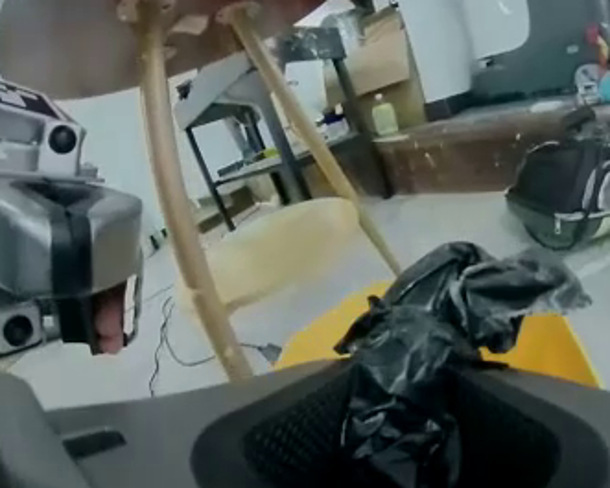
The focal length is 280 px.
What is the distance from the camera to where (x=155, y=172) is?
12.95 inches

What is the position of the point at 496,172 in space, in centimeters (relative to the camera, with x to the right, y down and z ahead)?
(69.4, -27.0, 84.7)

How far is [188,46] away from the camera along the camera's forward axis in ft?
1.603

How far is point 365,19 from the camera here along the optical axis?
1.529 metres

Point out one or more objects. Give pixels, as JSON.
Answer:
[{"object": "crumpled black plastic bag", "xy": [430, 348]}]

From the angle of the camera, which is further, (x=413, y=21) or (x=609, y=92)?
(x=413, y=21)

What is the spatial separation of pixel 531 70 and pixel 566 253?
93.5cm

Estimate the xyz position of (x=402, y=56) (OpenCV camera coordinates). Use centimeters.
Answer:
(38.9, -85.6, 105.6)

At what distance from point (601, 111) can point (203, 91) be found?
153.2cm

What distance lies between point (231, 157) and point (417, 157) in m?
2.837

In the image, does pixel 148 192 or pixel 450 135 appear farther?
pixel 148 192

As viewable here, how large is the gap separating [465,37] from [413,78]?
1.676 feet

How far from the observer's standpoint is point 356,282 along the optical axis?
843 mm

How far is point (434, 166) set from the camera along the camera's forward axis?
1053 millimetres

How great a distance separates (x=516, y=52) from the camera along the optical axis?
825mm

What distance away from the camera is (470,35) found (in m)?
1.024

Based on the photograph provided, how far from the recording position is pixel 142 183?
112.45 inches

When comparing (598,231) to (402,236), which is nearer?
(598,231)
